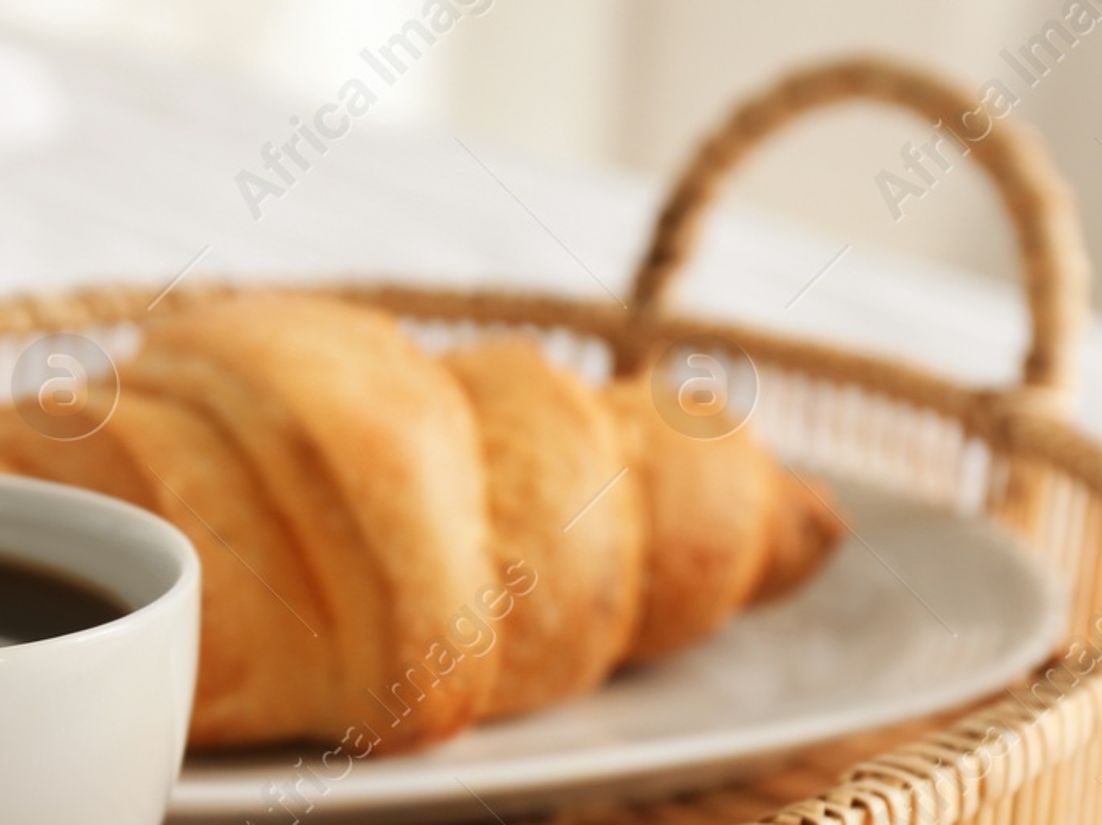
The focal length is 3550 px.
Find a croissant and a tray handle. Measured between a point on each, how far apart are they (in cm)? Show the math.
Croissant: pixel (415, 518), depth ≈ 54.9 cm
Tray handle: pixel (960, 119), depth ≈ 63.7 cm
Gap across the image ≈ 12.4 cm
Depth gap = 63.7 - 54.9 = 8.8 cm
Total distance = √(gap across the image² + depth gap²) = √(12.4² + 8.8²) = 15.2 cm
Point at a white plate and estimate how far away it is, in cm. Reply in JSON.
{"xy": [686, 702], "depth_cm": 59.6}
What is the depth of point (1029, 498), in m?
0.65
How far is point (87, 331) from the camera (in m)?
0.67
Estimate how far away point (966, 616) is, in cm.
60.4
